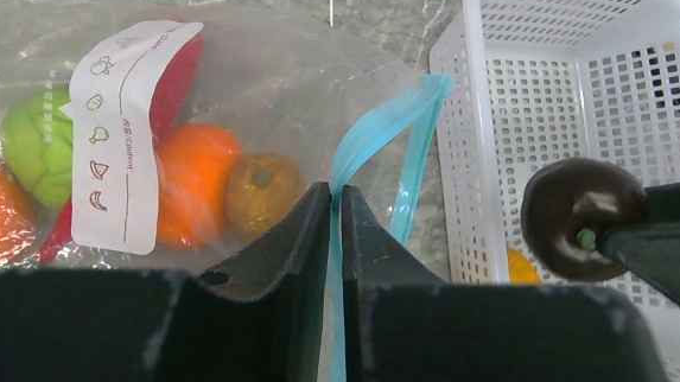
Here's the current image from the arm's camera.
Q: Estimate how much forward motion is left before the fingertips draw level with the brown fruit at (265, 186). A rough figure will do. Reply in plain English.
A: 0.06 m ahead.
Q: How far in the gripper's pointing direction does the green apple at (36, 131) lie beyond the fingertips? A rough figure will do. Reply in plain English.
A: The green apple at (36, 131): 0.07 m.
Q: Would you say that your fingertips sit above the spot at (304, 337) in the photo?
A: Yes.
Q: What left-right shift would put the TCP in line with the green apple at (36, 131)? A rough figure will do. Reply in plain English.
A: Looks like 0.16 m to the left.
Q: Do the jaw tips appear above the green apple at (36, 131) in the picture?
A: No.
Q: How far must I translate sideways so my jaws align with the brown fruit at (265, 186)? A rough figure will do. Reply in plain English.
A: For the brown fruit at (265, 186): 0.04 m to the left.
